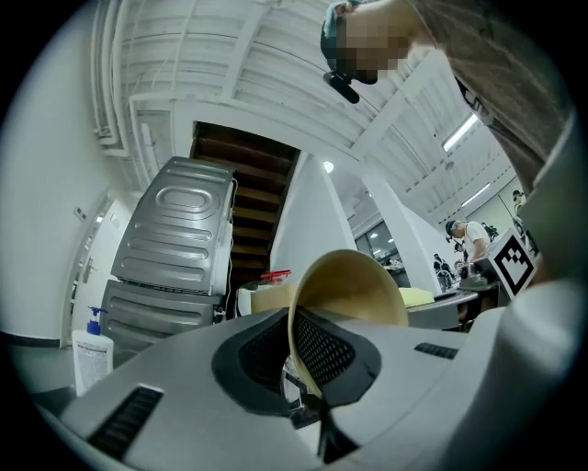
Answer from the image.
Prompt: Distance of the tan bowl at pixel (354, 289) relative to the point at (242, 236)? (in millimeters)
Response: Approx. 1826 mm.

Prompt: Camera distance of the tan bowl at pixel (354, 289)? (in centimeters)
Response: Approx. 13.8 cm.

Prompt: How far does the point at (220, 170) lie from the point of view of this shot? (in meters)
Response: Approx. 0.800 m.

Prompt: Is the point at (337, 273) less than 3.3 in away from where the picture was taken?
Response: No.

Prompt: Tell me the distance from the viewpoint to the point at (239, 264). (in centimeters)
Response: Approx. 196.5 cm.

